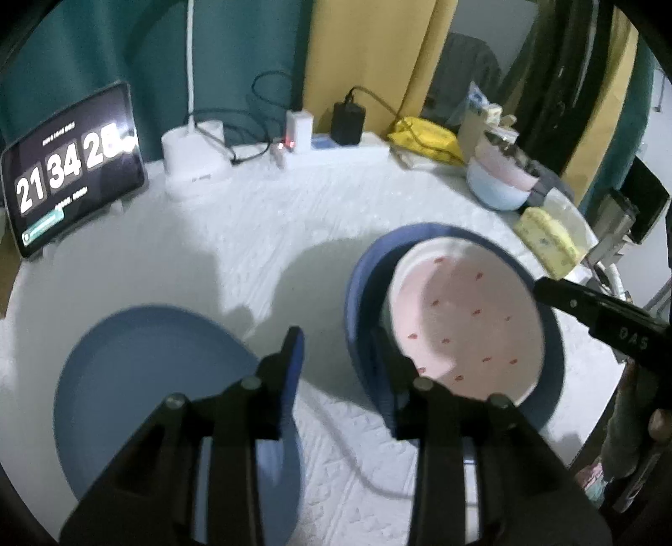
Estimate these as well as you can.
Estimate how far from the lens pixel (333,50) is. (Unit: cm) 27.4
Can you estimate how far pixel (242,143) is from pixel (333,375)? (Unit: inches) 14.9
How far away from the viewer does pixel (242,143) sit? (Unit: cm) 37.2
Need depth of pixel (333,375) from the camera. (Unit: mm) 185
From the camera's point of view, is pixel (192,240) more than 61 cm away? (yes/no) no
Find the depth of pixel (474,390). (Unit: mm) 143
